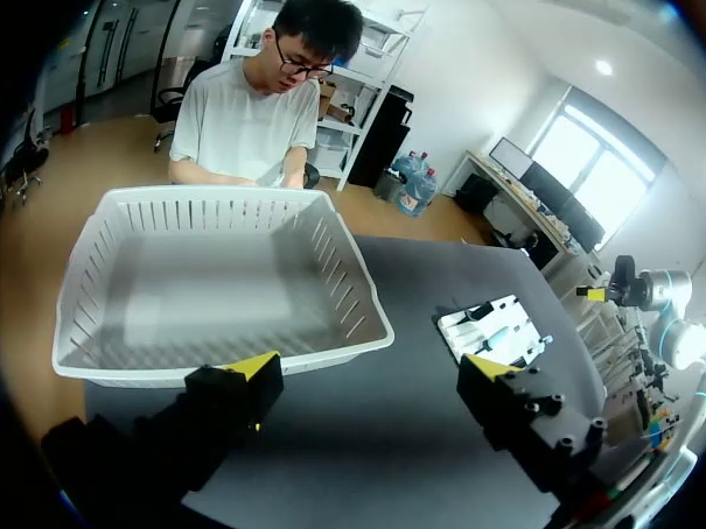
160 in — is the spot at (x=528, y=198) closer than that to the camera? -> yep
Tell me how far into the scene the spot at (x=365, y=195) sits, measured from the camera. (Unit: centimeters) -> The depth is 215.8 cm.
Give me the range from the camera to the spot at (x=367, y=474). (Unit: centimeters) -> Its depth is about 17.9 cm.
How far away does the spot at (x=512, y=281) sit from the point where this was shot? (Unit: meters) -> Looks like 0.574 m.
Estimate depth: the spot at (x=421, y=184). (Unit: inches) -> Close to 79.0 in.
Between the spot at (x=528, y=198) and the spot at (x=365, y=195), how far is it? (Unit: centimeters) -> approx 171.1 cm
